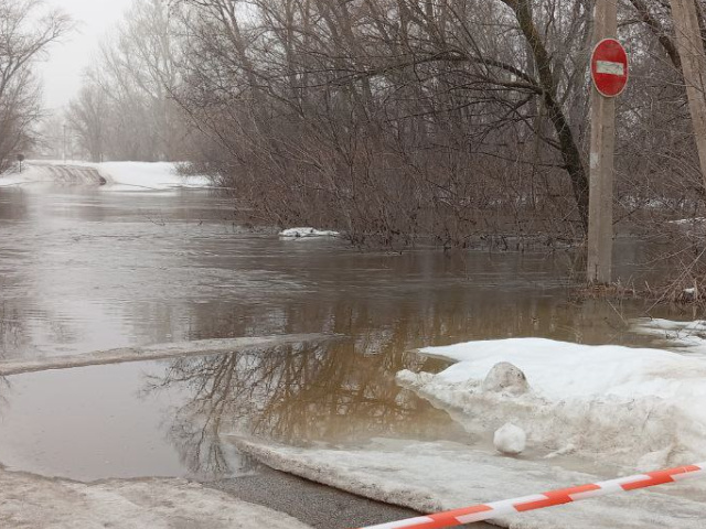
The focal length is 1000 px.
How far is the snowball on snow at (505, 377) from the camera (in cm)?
722.7
